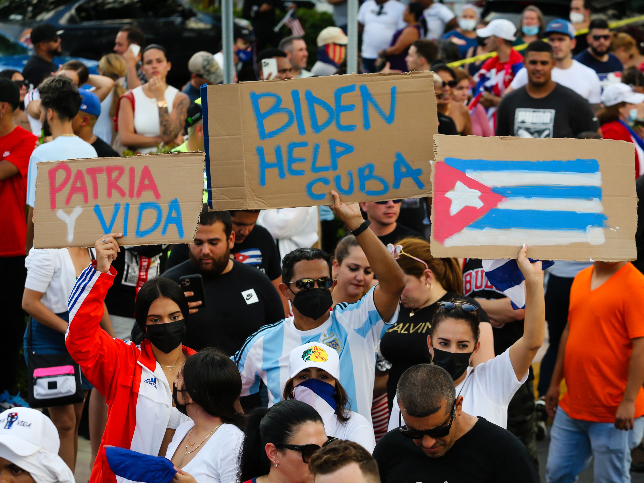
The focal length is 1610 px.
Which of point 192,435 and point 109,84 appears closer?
point 192,435

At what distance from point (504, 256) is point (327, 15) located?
82.1 ft

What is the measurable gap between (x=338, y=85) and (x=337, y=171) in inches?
14.6

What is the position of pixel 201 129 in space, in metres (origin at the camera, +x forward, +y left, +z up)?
(12.97, 0.97, 0.90)

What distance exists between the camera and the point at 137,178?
6793 millimetres

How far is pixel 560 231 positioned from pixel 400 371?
2.58 metres

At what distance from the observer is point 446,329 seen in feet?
24.2

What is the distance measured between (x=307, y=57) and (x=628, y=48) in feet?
22.7

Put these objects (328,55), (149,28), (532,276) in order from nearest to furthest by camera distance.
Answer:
(532,276), (328,55), (149,28)

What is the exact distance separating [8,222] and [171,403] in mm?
4601

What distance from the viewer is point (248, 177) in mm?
6911

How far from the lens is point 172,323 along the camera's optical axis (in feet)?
26.0

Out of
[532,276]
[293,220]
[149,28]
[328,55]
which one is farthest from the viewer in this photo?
[149,28]

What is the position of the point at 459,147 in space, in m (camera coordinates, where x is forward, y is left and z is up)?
(6.54, -0.56, 0.38)

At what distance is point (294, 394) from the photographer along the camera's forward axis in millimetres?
7077

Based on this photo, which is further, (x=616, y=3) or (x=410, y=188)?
(x=616, y=3)

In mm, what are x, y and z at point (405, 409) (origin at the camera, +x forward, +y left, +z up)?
(6078, -313, -633)

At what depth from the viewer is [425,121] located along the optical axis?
22.7ft

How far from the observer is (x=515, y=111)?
49.6ft

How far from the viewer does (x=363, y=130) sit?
6.95 meters

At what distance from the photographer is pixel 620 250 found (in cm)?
641

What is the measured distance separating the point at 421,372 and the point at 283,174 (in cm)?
121

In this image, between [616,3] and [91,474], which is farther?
[616,3]
